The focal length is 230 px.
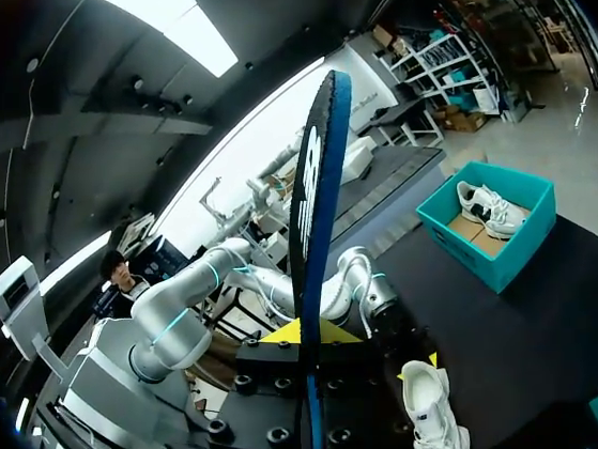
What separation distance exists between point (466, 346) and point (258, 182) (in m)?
1.41

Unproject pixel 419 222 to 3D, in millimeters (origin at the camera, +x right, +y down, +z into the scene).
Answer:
(490, -11, 822)

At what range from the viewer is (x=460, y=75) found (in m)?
2.12

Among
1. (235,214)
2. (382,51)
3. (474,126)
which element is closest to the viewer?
(235,214)

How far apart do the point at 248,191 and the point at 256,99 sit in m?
2.01

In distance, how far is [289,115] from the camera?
4.31 m

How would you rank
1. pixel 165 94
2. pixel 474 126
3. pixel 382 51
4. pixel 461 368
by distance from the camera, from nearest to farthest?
pixel 461 368, pixel 474 126, pixel 165 94, pixel 382 51

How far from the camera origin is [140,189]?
4.32 meters

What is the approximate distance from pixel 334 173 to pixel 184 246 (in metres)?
5.97

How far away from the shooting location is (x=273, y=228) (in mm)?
4486

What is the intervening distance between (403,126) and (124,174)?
16.586 ft

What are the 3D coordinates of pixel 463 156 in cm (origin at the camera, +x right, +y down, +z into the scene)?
(134.2, -58.6, 143.0)

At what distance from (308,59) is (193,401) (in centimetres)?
528.5

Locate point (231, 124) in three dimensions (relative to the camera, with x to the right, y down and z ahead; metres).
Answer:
(-1.449, -2.133, 4.313)

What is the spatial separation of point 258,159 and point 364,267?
4.41 m

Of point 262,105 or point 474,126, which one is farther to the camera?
point 262,105

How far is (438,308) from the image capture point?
491 mm

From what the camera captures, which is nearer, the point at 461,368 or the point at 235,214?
the point at 461,368

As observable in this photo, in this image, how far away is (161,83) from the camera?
223.4 centimetres

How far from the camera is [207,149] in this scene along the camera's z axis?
4.47 meters

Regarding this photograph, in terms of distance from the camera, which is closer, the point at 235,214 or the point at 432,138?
the point at 235,214

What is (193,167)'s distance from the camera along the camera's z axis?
4583mm

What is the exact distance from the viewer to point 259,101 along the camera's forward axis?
413.1 centimetres
